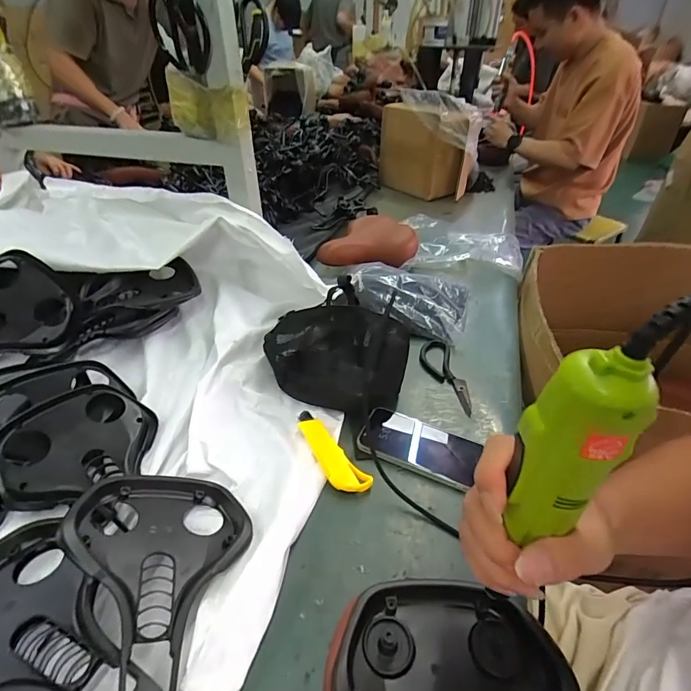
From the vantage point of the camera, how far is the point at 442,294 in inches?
31.44

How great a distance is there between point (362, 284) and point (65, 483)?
54.8cm

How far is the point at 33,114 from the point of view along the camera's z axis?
31.56 inches

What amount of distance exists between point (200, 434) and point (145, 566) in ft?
0.58

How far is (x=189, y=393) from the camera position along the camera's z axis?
23.95 inches

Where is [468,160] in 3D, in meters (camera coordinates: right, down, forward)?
(0.378, -0.569, 1.247)

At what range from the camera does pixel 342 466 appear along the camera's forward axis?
0.52 meters

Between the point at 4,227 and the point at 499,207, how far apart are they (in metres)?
1.32

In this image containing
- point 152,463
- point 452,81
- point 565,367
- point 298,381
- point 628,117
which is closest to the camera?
point 565,367

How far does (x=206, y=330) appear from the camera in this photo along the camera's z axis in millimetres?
705

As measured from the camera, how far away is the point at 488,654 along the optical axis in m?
0.34

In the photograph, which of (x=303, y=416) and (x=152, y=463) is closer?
(x=152, y=463)

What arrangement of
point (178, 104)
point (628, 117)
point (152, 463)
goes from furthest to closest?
point (628, 117), point (178, 104), point (152, 463)

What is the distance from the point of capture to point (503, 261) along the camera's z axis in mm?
941

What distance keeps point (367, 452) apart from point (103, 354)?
1.556ft

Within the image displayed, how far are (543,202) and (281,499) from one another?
1529 mm

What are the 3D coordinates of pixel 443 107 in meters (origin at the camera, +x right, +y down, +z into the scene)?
(0.279, -0.677, 1.160)

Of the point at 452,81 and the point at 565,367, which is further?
the point at 452,81

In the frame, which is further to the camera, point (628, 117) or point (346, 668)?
point (628, 117)

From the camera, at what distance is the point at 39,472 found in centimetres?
46.1

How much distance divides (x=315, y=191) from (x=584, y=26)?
42.17 inches

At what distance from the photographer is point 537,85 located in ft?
6.11

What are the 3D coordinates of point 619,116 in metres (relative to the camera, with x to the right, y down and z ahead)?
(0.921, -0.768, 1.365)
